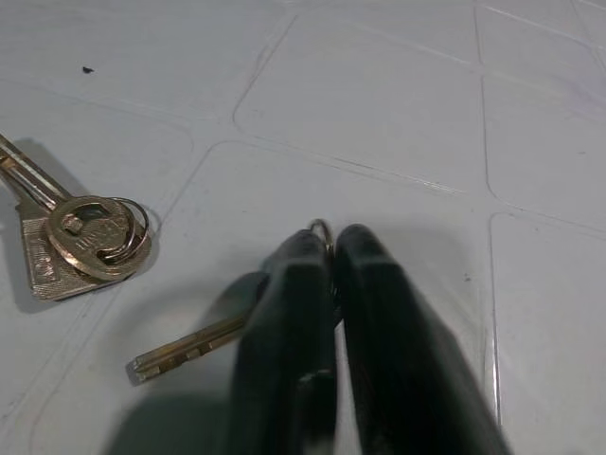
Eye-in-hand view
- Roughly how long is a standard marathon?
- A standard marathon is about 42.2 kilometres long.
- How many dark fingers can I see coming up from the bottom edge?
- Two
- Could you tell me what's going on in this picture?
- Two dark gripper fingers reach in from the bottom of the view, around a metal key lying on a pale surface marked with tile-like lines. More metal keys on a small ring lie off to the left.
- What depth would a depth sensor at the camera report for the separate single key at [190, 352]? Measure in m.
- Approximately 0.095 m.
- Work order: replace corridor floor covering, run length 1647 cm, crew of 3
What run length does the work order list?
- 1647 cm
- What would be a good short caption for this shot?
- Gripper reaching for a key
